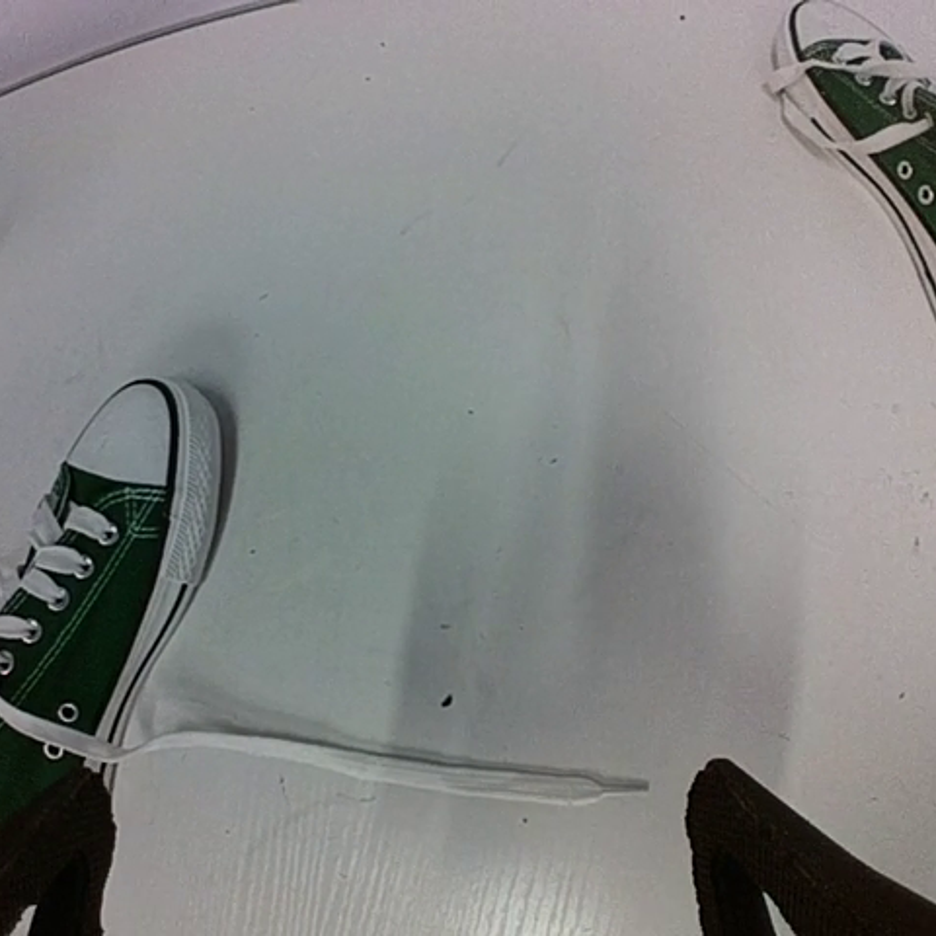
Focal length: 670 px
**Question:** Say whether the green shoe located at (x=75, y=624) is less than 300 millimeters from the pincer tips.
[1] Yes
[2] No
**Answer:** 1

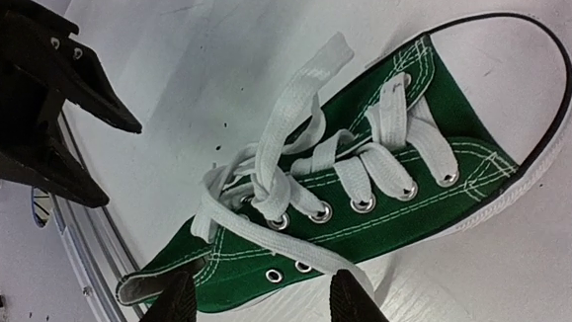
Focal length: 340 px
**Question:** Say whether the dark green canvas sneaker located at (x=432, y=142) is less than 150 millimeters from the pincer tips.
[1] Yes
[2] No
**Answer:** 1

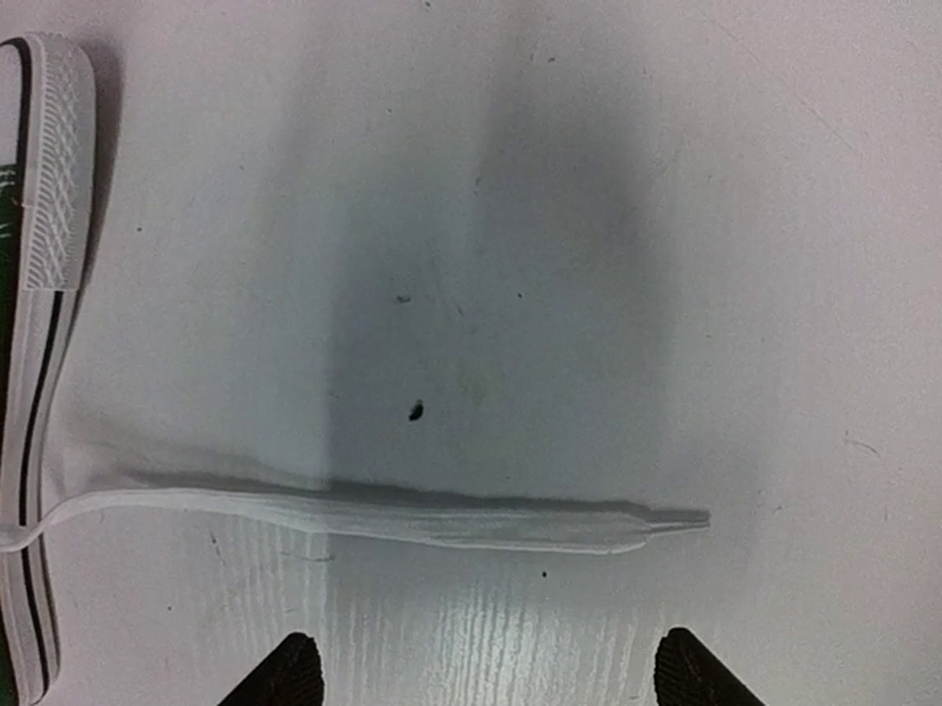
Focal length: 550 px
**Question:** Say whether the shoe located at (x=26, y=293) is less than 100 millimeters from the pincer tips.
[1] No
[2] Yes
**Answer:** 1

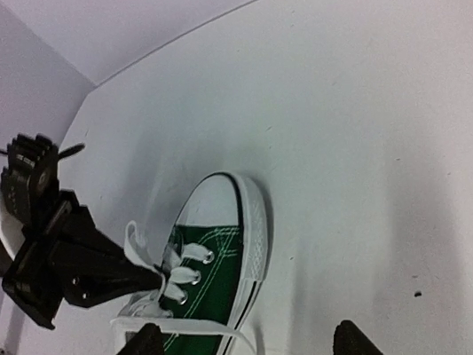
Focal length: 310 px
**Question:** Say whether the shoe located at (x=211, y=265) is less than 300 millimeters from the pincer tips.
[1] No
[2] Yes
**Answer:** 2

